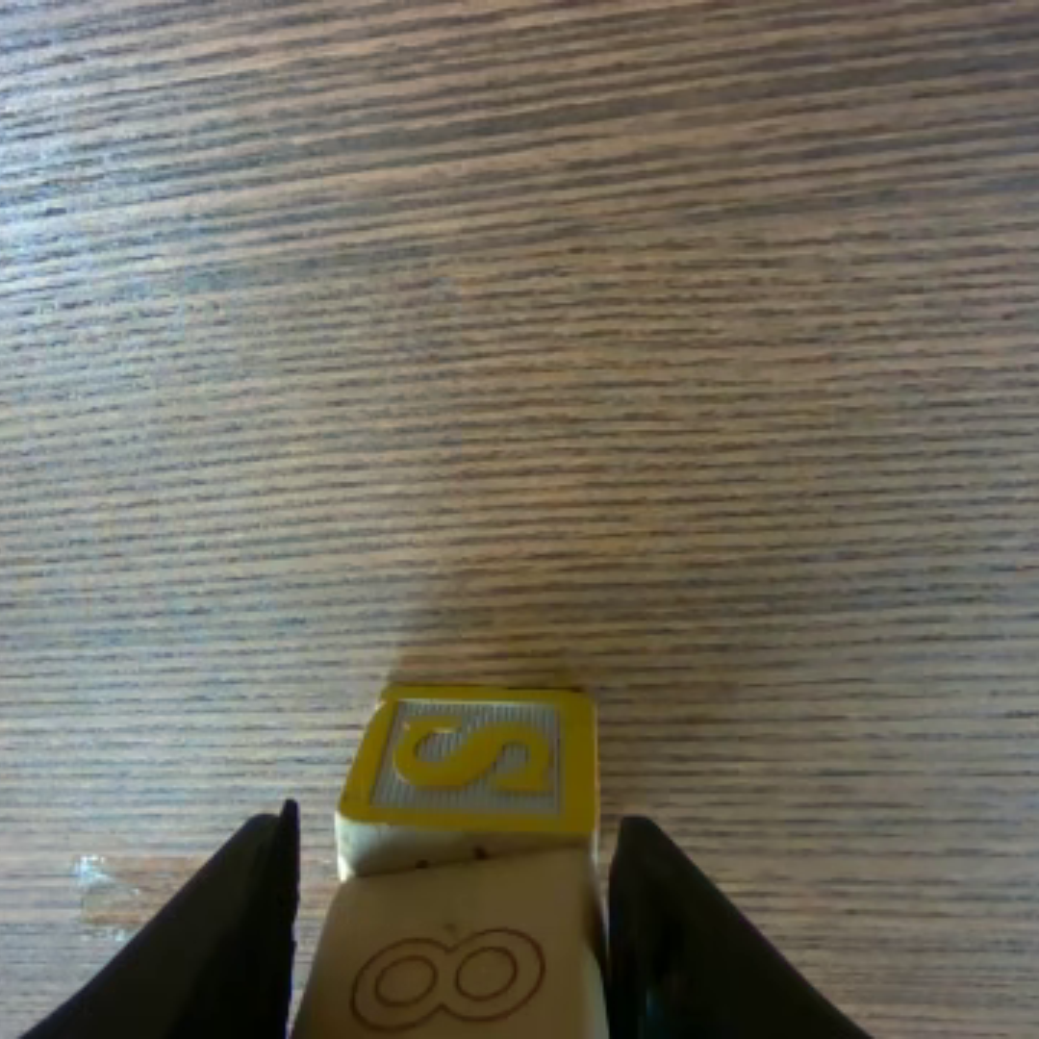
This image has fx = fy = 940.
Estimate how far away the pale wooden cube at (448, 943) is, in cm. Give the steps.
Real span ~ 2.8 cm
Edge pixels: (321, 943), (601, 943)
Span in pixels = 601 - 321 = 280 px
Distance = focal length * real span / span in pixels = 940 * 2.8 / 280 = 9.4 cm
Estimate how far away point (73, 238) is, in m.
0.116
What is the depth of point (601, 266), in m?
0.110
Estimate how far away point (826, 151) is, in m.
0.103
